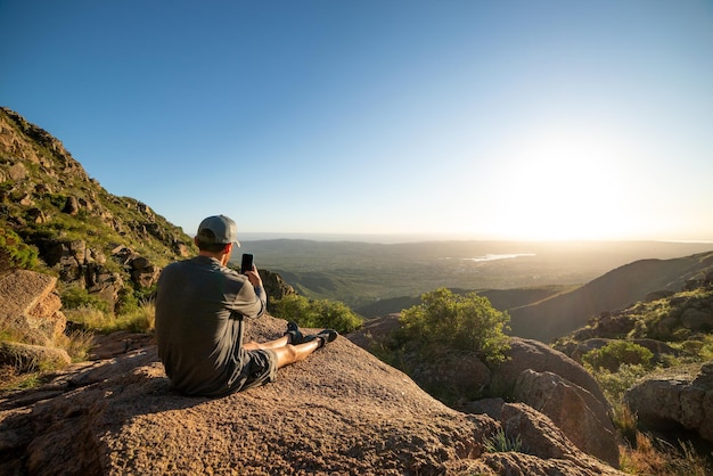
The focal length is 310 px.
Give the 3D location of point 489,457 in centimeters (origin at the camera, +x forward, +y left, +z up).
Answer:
(270, -115, -191)

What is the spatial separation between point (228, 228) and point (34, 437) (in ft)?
8.17

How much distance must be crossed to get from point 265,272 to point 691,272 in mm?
60508

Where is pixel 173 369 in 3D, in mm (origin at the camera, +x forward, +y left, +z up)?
(3127, 1843, -1326)

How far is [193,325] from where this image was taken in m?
2.98

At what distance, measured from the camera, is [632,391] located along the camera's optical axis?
7555 millimetres

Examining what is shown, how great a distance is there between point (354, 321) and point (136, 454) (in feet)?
31.4

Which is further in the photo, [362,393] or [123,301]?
[123,301]

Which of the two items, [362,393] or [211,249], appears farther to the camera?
[362,393]

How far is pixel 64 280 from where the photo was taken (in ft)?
37.8

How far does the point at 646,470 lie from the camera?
510 centimetres

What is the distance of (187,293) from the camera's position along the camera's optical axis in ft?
9.80

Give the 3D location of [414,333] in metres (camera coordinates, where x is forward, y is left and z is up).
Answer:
(9.27, -1.72, -2.84)

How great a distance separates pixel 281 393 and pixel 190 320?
1413 millimetres

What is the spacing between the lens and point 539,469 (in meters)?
2.61

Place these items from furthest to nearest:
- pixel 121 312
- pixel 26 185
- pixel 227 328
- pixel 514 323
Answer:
pixel 514 323, pixel 26 185, pixel 121 312, pixel 227 328

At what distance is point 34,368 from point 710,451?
12053 mm

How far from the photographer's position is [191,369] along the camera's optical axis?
120 inches

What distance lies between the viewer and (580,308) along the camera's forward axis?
51.9 meters

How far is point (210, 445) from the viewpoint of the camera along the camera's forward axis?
2.41 metres

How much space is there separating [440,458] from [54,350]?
633 centimetres

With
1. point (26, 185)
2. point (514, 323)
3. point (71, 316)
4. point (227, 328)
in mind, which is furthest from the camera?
point (514, 323)

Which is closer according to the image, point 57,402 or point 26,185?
point 57,402
